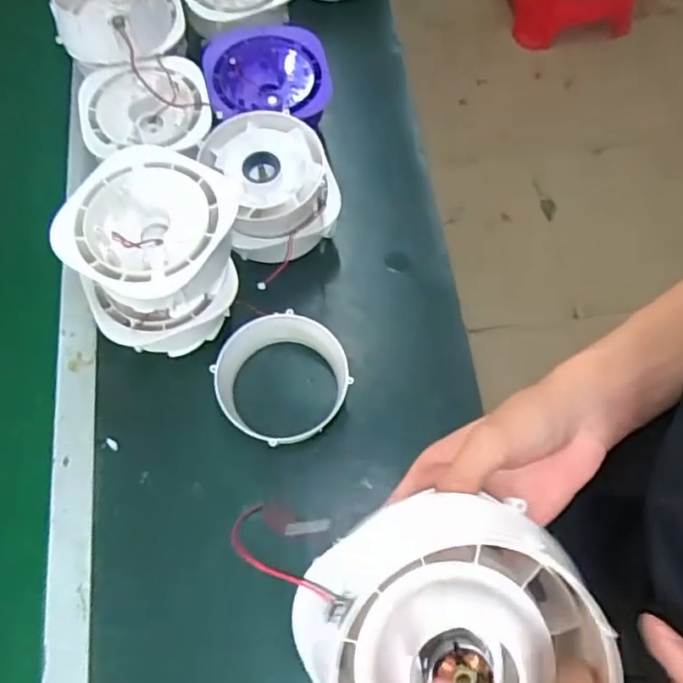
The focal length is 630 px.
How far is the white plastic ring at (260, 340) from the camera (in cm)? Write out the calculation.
Edges: (329, 330), (234, 426)
True size ≈ 13.4 cm
Size in the image = √((329 − 234)² + (426 − 330)²) = 135 px
Distance from the camera = focal length × true size / size in the image = 630 × 13.4 / 135 = 62.5 cm
